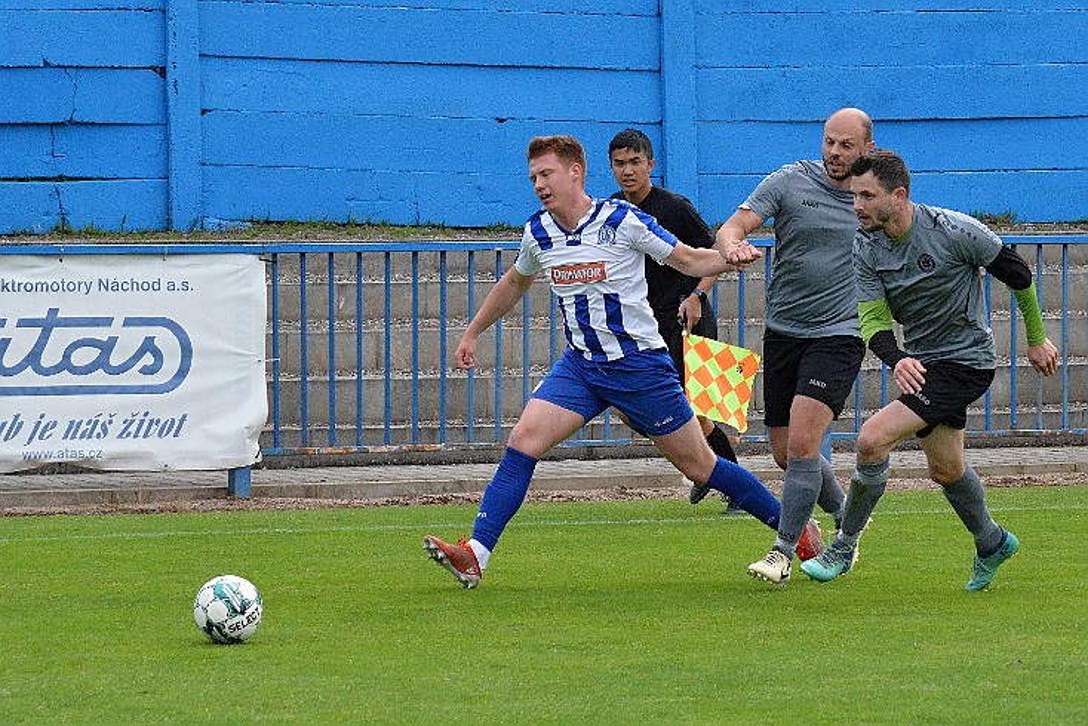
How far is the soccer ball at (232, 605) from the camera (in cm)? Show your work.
Opposite edges: (192, 609), (263, 609)
Real span: about 24.4 cm
Apparent span = 263 - 192 = 71 px
Focal length: about 4060 px
Distance from the camera = focal length * real span / apparent span = 4060 * 24.4 / 71 = 1395.3 cm
